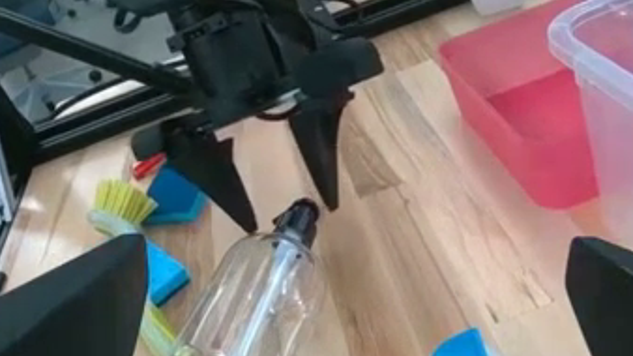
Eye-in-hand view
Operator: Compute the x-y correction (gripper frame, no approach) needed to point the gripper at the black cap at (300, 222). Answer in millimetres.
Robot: left 13 mm, down 139 mm
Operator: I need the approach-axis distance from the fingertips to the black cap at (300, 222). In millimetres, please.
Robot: 290 mm
